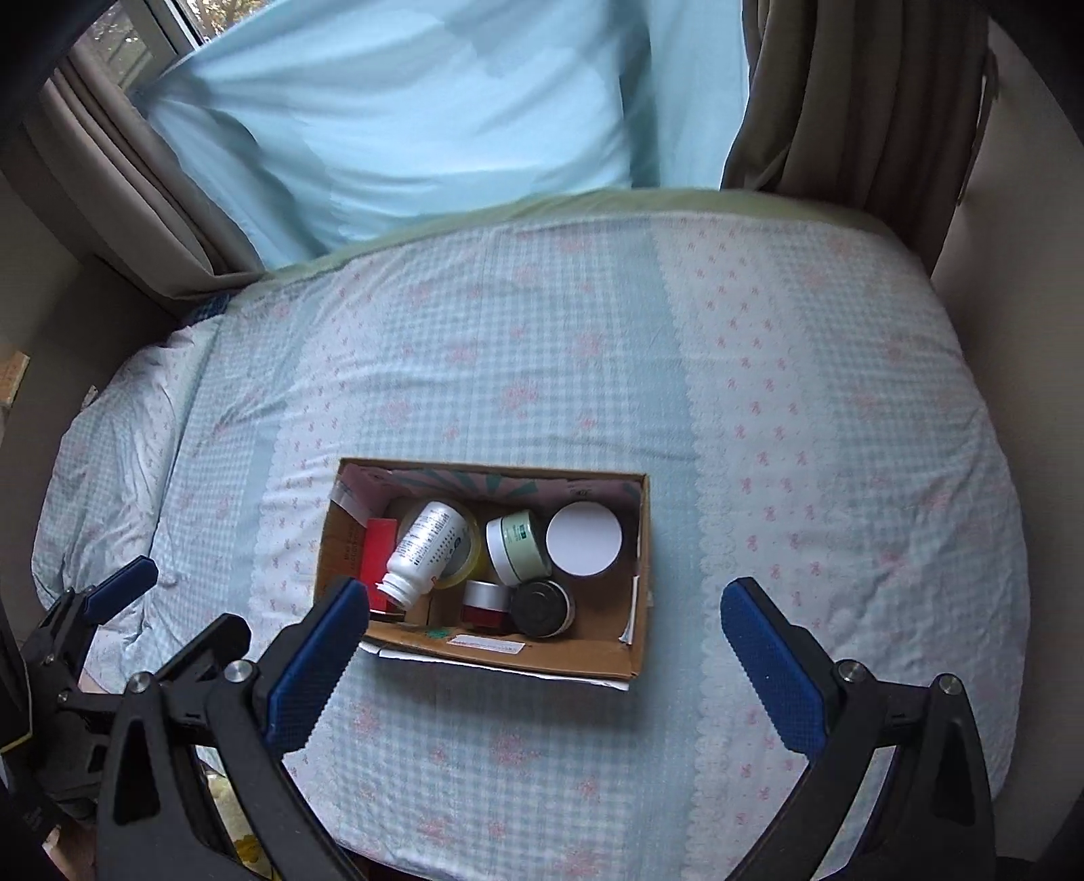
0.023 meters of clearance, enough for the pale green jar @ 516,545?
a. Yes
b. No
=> b. No
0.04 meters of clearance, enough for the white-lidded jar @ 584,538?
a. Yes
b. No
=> b. No
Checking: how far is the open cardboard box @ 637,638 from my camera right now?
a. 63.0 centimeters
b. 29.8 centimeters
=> b. 29.8 centimeters
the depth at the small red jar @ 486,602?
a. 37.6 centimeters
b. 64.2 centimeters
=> a. 37.6 centimeters
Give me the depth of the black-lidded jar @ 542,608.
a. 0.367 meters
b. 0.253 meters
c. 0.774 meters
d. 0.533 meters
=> a. 0.367 meters
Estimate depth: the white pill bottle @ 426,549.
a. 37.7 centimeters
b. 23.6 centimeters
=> a. 37.7 centimeters
